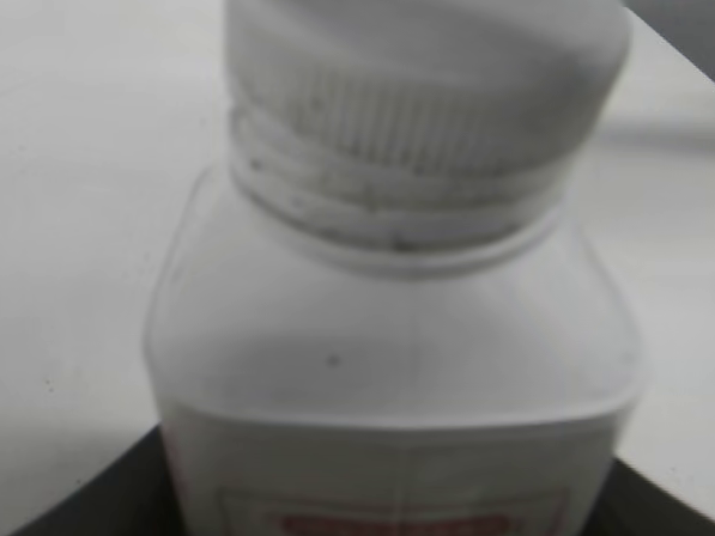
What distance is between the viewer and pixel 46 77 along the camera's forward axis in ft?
1.132

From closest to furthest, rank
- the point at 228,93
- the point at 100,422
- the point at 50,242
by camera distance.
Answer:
the point at 100,422
the point at 50,242
the point at 228,93

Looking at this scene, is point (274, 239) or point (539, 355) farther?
point (274, 239)

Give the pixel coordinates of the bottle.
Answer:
(398, 360)

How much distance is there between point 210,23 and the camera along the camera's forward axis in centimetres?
43.9

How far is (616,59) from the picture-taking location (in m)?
0.420

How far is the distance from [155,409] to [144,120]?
0.631 feet

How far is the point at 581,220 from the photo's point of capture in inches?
10.42

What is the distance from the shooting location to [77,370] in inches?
7.08

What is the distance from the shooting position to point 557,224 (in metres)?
0.260

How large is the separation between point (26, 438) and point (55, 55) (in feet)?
0.972

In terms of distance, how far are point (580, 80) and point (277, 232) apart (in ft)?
0.823

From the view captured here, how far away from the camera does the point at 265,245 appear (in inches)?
8.56

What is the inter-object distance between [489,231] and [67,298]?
165 millimetres

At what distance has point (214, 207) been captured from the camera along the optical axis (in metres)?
0.247

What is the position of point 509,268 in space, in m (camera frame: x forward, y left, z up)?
(0.231, -0.059, 0.000)

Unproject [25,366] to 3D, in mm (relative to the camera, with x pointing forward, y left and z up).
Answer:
(180, 101, -30)

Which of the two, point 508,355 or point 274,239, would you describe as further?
point 274,239
